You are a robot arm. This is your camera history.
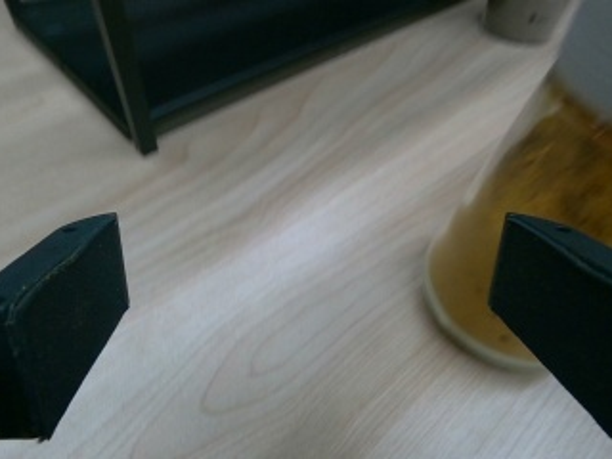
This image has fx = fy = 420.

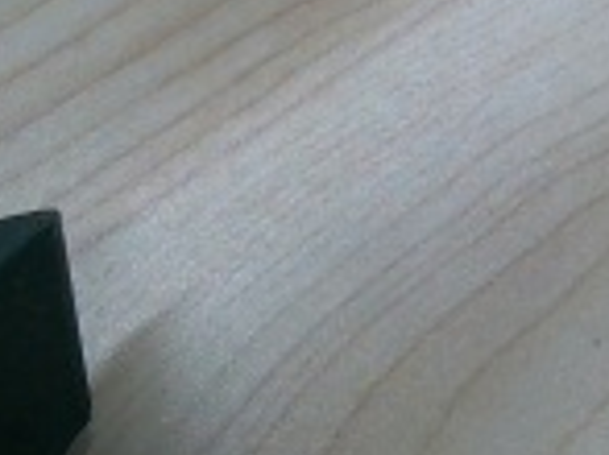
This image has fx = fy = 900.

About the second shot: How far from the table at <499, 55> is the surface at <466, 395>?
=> roughly 52 mm
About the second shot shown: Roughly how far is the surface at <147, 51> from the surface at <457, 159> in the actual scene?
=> roughly 50 mm
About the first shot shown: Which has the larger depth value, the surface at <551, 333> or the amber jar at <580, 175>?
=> the amber jar at <580, 175>
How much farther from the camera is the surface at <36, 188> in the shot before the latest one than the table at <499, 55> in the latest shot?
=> 57 mm
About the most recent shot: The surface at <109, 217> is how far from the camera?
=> roughly 127 mm
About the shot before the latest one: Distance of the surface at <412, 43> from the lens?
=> roughly 325 mm
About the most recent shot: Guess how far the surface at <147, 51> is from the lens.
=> roughly 139 mm
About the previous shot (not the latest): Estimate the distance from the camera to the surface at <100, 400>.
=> roughly 130 mm
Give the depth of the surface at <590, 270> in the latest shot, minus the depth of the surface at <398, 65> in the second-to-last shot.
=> -184 mm
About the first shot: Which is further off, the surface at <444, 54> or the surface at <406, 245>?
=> the surface at <444, 54>
